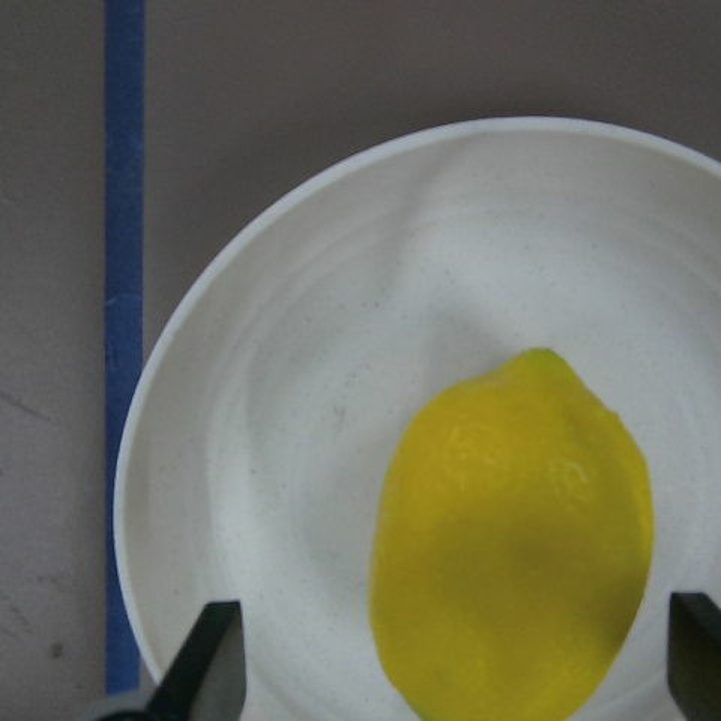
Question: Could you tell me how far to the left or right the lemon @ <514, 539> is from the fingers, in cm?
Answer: right 1

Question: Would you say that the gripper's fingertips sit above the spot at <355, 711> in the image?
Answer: yes

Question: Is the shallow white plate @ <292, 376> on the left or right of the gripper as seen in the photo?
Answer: left

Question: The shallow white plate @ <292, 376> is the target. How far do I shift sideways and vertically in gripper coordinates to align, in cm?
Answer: left 4 / up 5

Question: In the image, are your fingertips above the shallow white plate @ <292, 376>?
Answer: no

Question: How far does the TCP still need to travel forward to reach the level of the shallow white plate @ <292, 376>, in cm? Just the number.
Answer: 3

